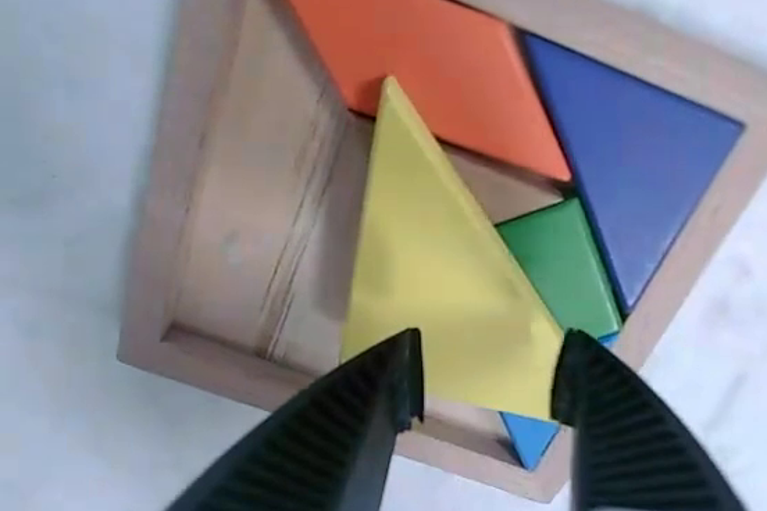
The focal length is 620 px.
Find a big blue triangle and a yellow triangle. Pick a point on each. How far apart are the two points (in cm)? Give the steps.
Big blue triangle: at (637, 160), depth ≈ 12.9 cm
Yellow triangle: at (428, 270), depth ≈ 13.5 cm
Offset in the image plane ≈ 4.9 cm
Depth offset = 13.5 - 12.9 = 0.6 cm
Distance = √(offset in the image plane² + depth offset²) = √(4.9² + 0.6²) = 4.9 cm
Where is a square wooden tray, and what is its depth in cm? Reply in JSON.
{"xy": [206, 131], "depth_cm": 13.6}
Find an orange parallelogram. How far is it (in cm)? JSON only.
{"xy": [414, 47], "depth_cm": 12.1}
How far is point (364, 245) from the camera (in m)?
0.136
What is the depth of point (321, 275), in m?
0.152
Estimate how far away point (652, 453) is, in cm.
9.3
